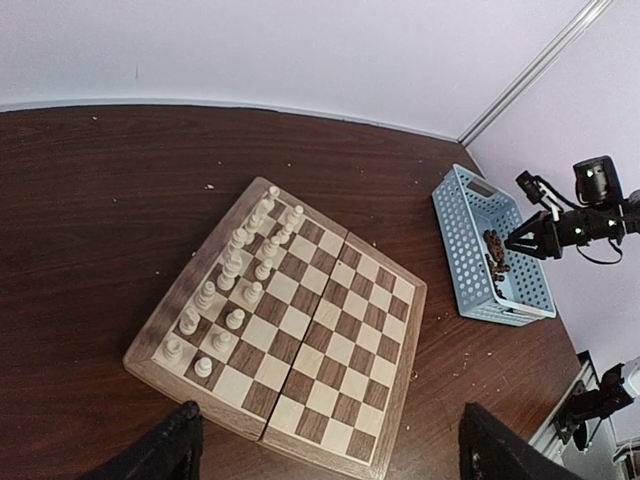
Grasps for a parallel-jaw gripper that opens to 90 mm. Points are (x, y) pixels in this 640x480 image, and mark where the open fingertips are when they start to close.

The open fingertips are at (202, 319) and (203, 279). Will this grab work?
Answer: Yes

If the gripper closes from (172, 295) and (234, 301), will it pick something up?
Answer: Yes

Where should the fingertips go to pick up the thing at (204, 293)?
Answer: [[186, 296], [221, 301]]

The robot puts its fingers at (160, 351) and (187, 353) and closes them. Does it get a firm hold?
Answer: Yes

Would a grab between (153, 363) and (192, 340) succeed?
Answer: Yes

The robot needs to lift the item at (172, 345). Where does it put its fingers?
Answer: [[155, 347], [192, 356]]

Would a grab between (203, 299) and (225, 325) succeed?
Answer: No

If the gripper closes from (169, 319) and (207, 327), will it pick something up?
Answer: Yes

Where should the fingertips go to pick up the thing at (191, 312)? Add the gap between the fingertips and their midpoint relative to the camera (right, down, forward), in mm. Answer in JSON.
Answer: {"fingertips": [[169, 317], [207, 326]], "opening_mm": 38, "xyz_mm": [-132, 68, 294]}

